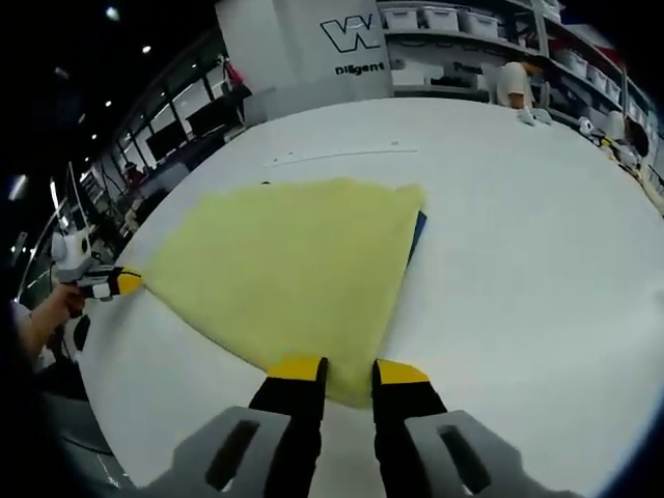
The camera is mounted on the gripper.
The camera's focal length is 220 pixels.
Q1. Tell me the distance from the viewpoint to the garment at (291, 269). (in inches) Leave out the unit.
A1. 6.7

Q2. Which is closest to the camera between the thin pale strip at (343, 156) and the round white table at (518, 260)?
A2. round white table

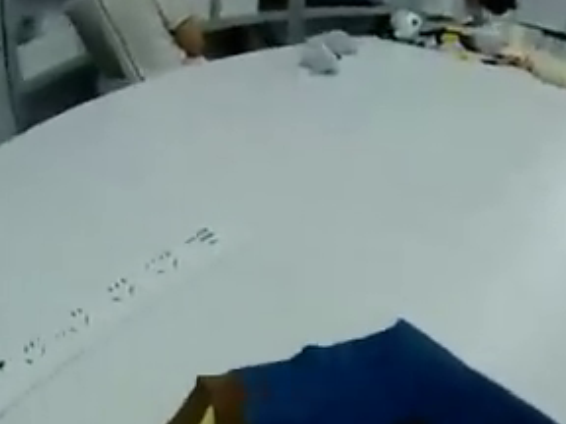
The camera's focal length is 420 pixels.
Q3. Tell me the distance from the viewpoint to the garment at (397, 395). (in inches) Leave out the unit.
A3. 7.8

Q4. Which is closest to the camera between the surface at (201, 67) and the surface at (394, 373)?
A4. surface at (394, 373)

